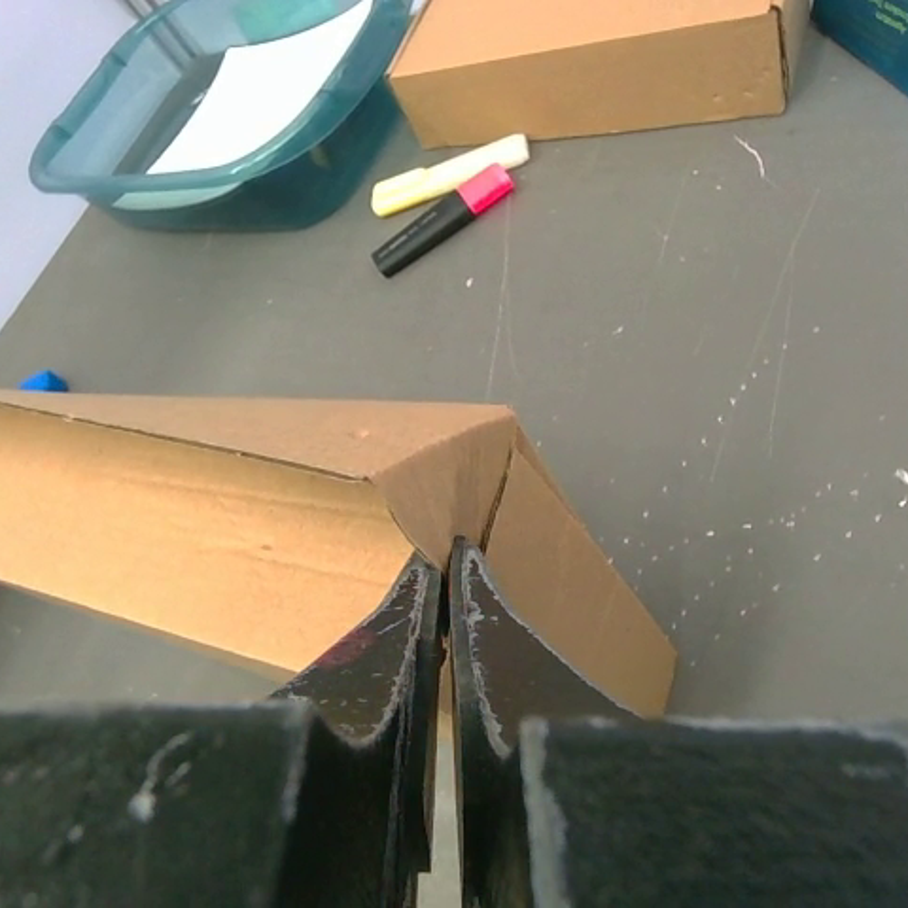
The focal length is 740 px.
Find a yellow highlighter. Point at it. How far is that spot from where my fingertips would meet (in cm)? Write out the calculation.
Where the fingertips would meet: at (448, 561), depth: about 14.9 cm
Yellow highlighter: at (422, 184), depth: about 51.7 cm
Forward = object depth - fingertip depth = 51.7 - 14.9 = 36.8 cm
Right of the fingertips: about -2.7 cm
Down from the fingertips: about -21.3 cm
Total distance = sqrt(forward^2 + right^2 + down^2) = sqrt(36.8^2 + (-2.7)^2 + (-21.3)^2) = 42.6 cm
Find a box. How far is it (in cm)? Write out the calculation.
Pixel: (487, 70)
Edges: (390, 73), (791, 73)
Span in pixels = 791 - 390 = 401 px
True span: about 25.9 cm
Distance = focal length * true span / span in pixels = 740 * 25.9 / 401 = 47.8 cm
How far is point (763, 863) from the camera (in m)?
0.03
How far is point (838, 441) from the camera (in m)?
0.32
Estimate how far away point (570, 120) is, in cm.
48.3
